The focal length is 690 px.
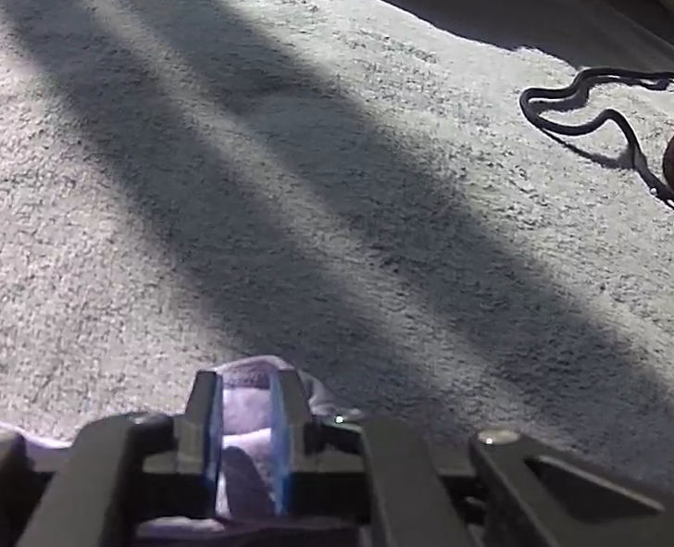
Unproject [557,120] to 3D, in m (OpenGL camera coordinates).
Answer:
(0.135, 0.090, -0.398)

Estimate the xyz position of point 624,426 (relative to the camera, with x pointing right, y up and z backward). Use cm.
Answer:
(10.9, -5.8, -24.0)

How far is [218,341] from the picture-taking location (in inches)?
8.90

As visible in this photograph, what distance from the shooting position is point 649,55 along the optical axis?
0.524 metres

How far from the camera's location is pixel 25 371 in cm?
19.6

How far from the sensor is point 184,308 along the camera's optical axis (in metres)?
0.232

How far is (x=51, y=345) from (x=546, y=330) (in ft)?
0.608

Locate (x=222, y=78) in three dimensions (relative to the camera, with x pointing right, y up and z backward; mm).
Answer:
(-57, 100, -340)

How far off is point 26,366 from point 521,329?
181 millimetres

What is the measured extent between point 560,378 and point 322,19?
0.894 ft

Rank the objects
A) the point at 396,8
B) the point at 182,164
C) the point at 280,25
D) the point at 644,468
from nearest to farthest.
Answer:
1. the point at 644,468
2. the point at 182,164
3. the point at 280,25
4. the point at 396,8

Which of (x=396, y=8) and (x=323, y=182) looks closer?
(x=323, y=182)

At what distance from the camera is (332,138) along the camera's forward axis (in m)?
0.325

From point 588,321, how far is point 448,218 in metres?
0.077

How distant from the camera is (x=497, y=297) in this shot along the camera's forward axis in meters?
0.276

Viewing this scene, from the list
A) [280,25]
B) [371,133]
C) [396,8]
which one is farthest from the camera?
[396,8]

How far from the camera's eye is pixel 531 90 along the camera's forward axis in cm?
40.4

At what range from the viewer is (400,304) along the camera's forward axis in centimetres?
25.9

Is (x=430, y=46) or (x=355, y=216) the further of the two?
(x=430, y=46)

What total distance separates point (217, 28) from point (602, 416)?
290 mm

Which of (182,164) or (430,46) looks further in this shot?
(430,46)

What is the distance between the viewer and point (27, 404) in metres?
0.189

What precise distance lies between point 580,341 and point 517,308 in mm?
30
